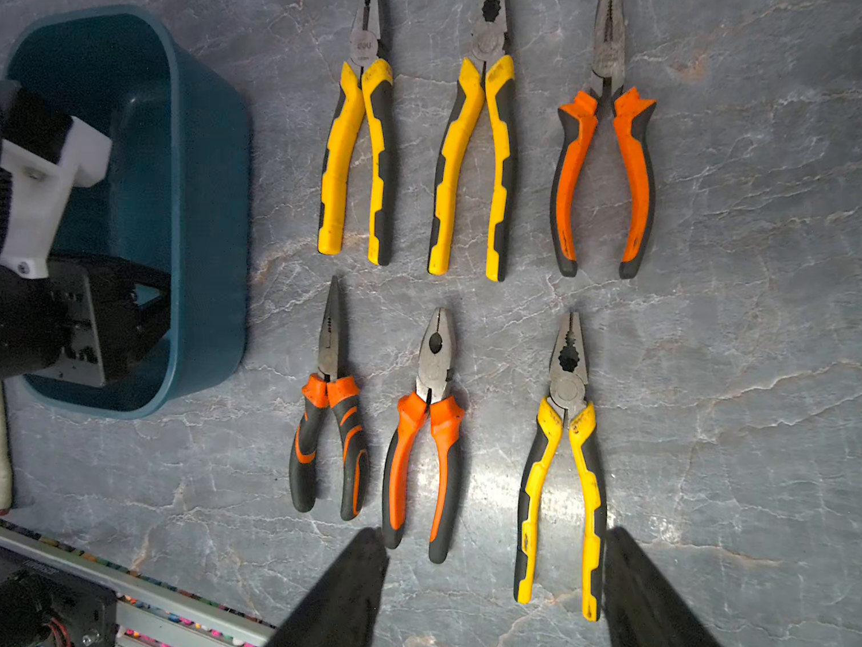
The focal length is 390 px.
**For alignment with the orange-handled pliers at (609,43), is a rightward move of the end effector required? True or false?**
True

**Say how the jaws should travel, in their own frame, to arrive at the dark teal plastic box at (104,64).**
Left 287 millimeters; up 126 millimeters; forward 272 millimeters

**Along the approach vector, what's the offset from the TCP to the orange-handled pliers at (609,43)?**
197 millimeters

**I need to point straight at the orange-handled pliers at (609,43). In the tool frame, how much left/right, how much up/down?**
Right 65 millimeters; up 127 millimeters

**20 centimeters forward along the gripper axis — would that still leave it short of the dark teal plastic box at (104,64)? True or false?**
True

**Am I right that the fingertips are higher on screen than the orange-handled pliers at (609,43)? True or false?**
False

